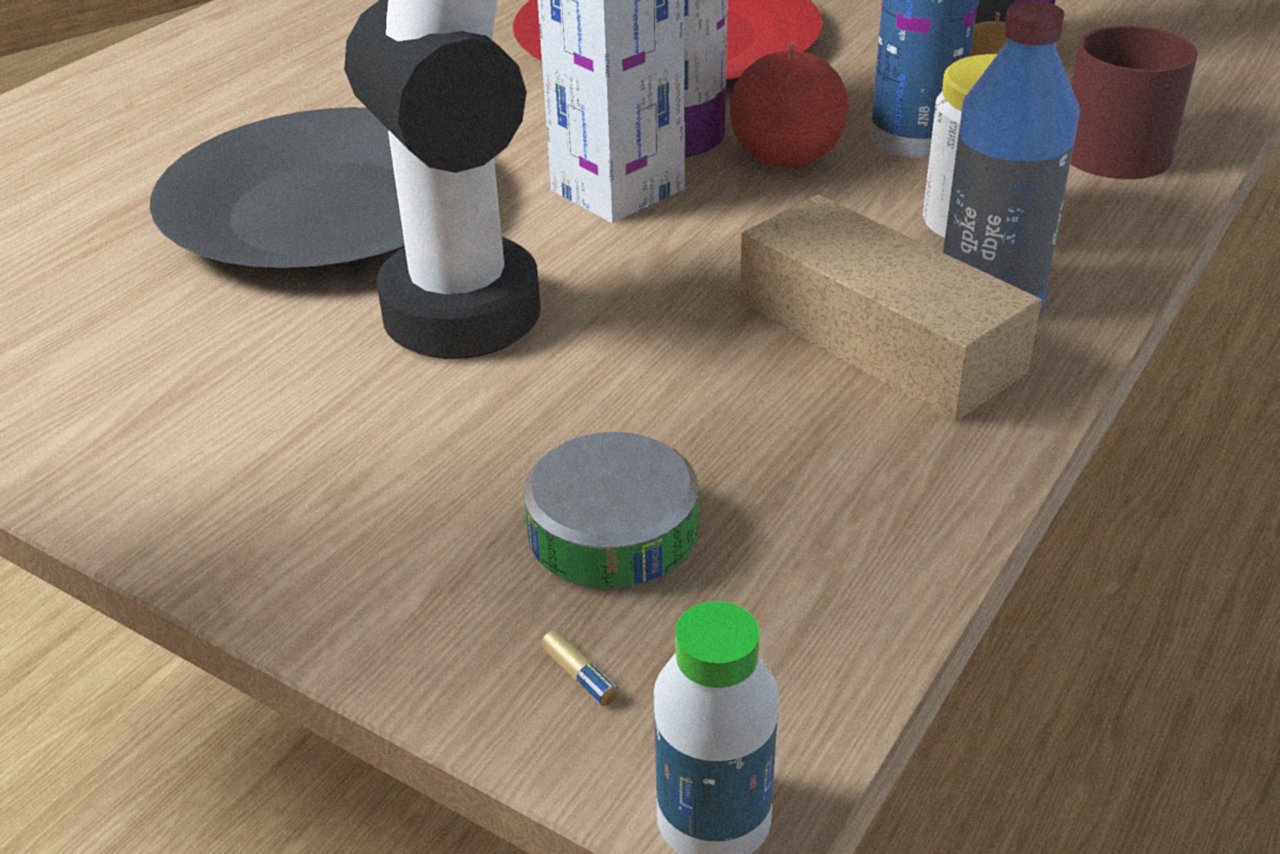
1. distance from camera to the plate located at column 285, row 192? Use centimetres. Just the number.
97.2
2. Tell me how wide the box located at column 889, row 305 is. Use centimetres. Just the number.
8.3
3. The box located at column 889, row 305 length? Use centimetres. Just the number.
18.3
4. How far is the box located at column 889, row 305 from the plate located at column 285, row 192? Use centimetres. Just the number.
45.3
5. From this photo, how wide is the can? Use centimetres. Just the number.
8.2
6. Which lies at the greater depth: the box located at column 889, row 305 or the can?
box
